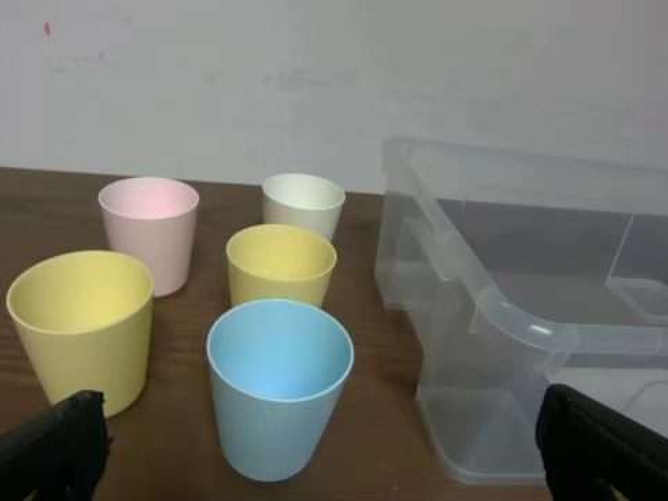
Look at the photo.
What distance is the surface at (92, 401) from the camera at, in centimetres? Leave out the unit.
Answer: 8.8
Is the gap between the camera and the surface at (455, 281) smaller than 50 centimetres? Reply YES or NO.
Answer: YES
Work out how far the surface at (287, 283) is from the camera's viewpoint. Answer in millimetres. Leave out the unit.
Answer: 288
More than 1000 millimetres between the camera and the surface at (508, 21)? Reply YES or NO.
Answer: NO
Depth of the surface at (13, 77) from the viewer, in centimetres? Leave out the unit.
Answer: 49.1
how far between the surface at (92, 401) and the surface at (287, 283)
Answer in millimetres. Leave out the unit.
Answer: 201
